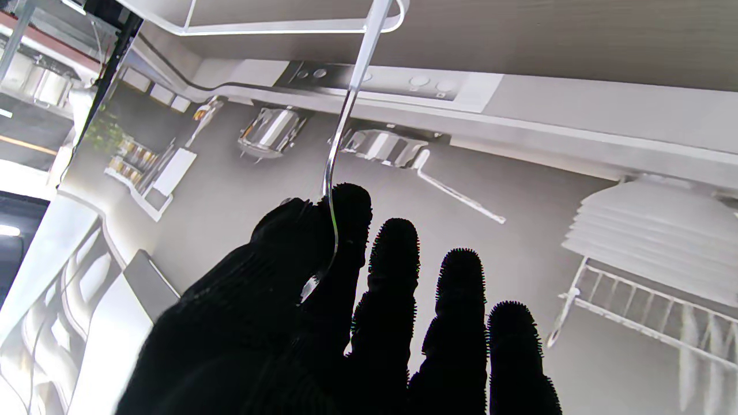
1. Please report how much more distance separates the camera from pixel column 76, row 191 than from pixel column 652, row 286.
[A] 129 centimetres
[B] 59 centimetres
[B]
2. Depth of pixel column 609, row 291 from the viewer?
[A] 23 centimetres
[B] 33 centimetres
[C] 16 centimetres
[A]
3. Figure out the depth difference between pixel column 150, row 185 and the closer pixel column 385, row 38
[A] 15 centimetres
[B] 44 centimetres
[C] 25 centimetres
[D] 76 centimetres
[C]
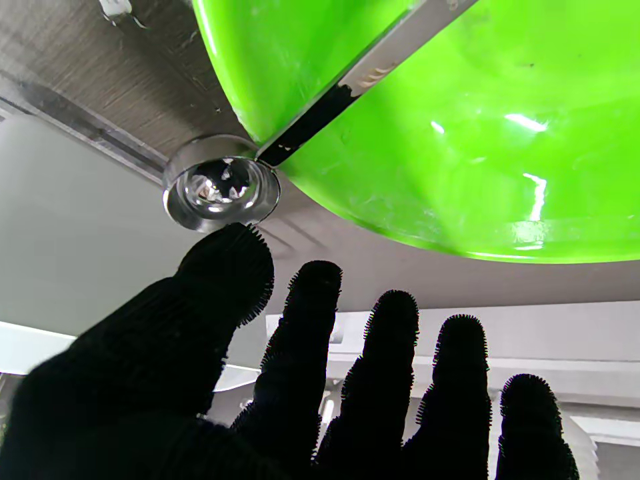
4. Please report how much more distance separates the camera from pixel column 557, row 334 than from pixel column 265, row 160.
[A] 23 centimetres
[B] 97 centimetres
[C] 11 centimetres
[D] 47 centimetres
[A]
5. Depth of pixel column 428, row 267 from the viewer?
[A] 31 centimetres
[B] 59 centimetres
[A]
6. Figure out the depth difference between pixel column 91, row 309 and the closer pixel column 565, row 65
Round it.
3 centimetres
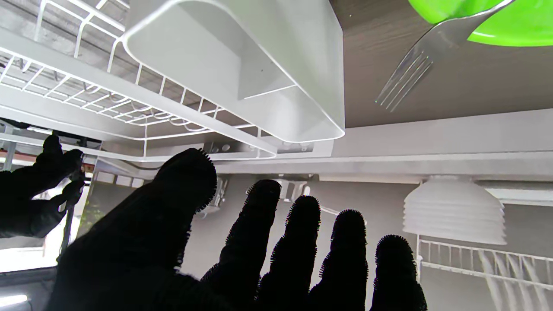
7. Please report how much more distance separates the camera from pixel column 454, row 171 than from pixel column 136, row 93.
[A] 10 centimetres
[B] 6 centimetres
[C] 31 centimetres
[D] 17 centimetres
[D]
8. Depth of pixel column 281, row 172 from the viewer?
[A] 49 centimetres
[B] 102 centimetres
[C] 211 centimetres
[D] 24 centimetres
[A]
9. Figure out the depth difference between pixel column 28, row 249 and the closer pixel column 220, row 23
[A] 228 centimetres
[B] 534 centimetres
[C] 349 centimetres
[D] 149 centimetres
[A]
